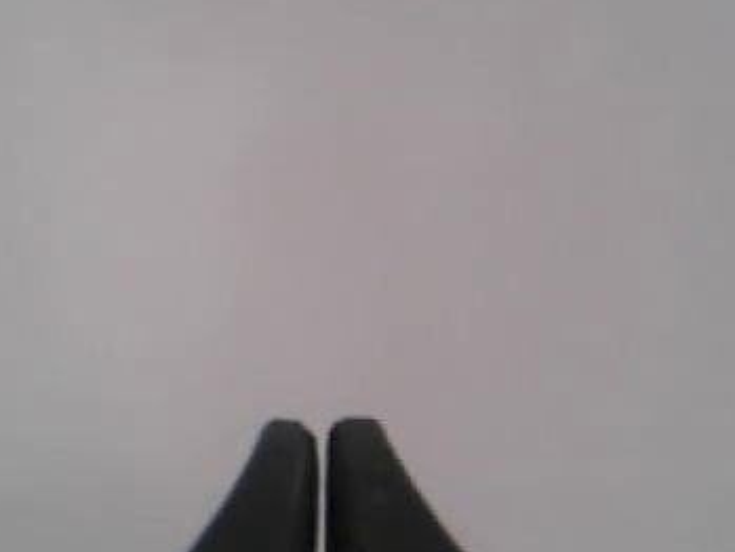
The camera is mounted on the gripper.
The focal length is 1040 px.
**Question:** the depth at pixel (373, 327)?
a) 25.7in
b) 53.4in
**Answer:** a) 25.7in

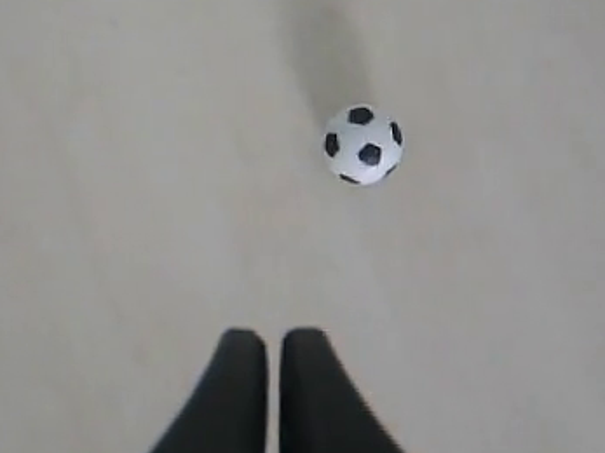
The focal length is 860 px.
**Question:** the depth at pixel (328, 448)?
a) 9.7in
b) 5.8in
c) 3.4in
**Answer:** c) 3.4in

